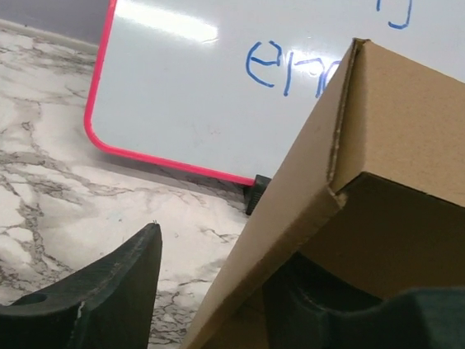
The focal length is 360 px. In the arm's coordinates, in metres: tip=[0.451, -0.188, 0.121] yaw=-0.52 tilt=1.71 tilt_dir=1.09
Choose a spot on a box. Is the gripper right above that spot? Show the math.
Box: pixel (423, 181)
Where the gripper would land: (168, 341)
Error right in the picture ~ 0.035 m
Error up in the picture ~ -0.037 m, ignoring height (the point only appears above the landing spot because of the viewpoint)
Picture right, in the arm's axes = (cos(yaw), sin(yaw)) = (cos(-0.52), sin(-0.52)) = (0.868, -0.497)
Picture up, in the arm's axes = (-sin(yaw), cos(yaw)) = (0.497, 0.868)
Move = error right * picture right + error up * picture up = 0.035 * (0.868, -0.497) + (-0.037) * (0.497, 0.868) = (0.012, -0.050) m
New position = tip + move = (0.451, -0.188) + (0.012, -0.050) = (0.463, -0.238) m
Length of the move = sqrt(0.012**2 + (-0.050)**2) = 0.051 m
Lined up (within 0.02 m)? 0.051 >= 0.02, so no
